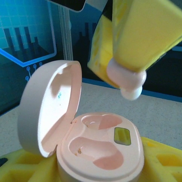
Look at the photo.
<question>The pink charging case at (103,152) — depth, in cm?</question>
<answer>6.6</answer>
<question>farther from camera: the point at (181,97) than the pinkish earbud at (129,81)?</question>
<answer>Yes</answer>
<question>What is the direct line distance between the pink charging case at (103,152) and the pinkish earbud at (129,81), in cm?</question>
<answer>3.5</answer>
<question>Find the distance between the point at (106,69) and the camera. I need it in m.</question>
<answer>0.081</answer>
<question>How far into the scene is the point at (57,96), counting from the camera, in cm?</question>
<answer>8.2</answer>
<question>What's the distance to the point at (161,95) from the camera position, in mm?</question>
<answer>681</answer>
